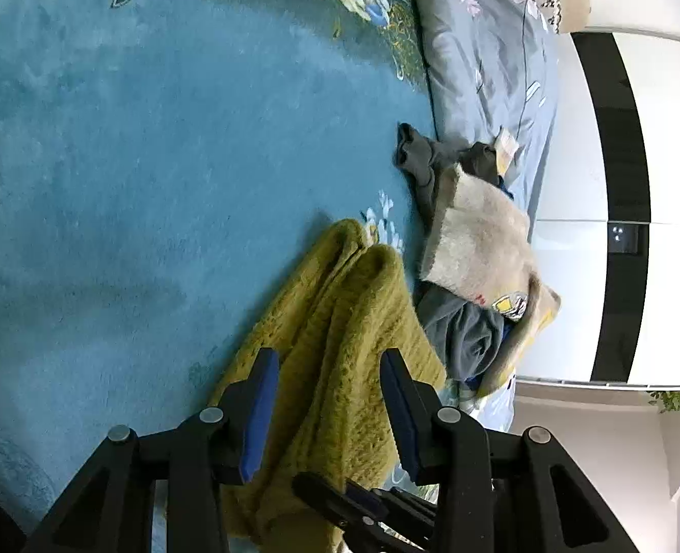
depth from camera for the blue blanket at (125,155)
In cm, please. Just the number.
13.7

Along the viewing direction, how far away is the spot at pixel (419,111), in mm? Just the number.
464

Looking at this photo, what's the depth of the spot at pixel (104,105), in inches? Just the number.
4.7

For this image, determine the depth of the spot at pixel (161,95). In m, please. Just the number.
0.148

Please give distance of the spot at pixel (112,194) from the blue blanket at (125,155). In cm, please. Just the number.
2.3

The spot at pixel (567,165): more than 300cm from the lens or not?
no

